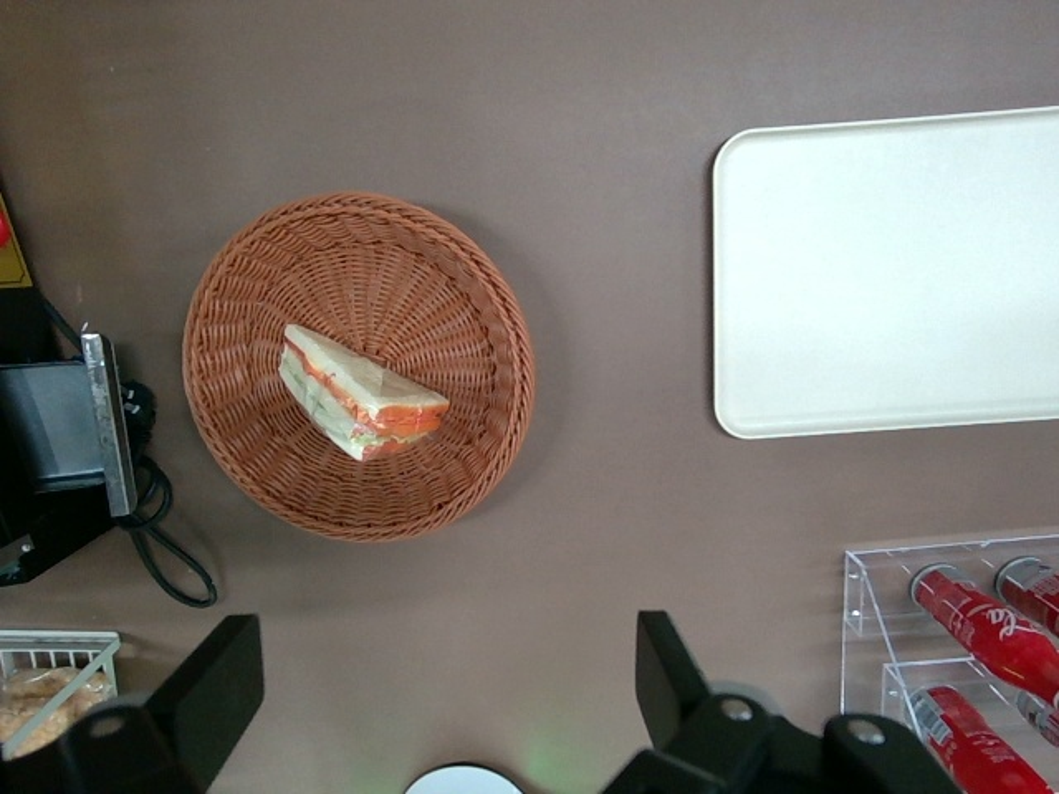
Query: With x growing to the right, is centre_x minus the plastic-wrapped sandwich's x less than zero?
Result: no
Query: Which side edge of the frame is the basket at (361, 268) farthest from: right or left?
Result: right
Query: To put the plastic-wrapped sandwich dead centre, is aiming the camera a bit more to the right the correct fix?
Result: no
